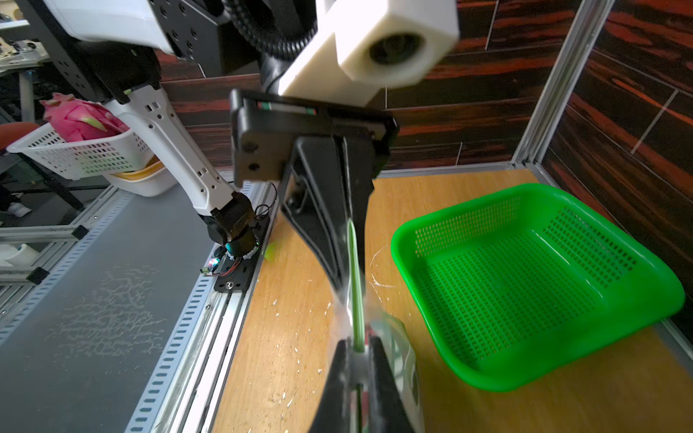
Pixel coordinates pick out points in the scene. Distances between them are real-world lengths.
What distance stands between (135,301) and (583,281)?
2.936 ft

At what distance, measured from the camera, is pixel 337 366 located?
78mm

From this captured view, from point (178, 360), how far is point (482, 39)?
86.9 centimetres

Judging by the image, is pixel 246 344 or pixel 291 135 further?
pixel 246 344

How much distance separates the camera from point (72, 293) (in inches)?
21.20

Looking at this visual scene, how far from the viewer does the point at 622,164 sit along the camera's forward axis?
0.474 metres

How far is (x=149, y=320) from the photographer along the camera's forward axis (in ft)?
1.586

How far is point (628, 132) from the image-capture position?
45.9 cm

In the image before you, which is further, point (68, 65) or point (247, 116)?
point (68, 65)

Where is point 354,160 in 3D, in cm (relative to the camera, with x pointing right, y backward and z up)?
(0.2, -13.0, 2.7)

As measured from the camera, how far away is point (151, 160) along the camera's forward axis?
0.713m

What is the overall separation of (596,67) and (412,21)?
28.22 inches

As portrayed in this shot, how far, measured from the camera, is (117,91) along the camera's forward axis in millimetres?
307

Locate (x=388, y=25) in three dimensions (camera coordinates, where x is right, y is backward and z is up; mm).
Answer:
(11, -69, 50)

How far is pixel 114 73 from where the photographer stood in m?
0.300

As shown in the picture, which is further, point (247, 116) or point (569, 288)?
point (569, 288)

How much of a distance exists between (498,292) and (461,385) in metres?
0.173

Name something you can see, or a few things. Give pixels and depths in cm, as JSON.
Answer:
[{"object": "white basket", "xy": [75, 157], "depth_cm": 61.4}]
